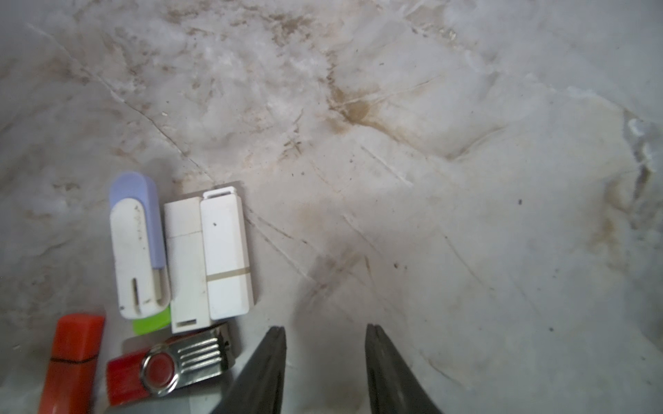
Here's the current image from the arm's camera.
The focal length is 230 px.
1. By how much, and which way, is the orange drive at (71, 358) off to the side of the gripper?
Probably 11.7 cm to the left.
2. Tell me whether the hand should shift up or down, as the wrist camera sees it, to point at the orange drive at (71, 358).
Move down in the image.
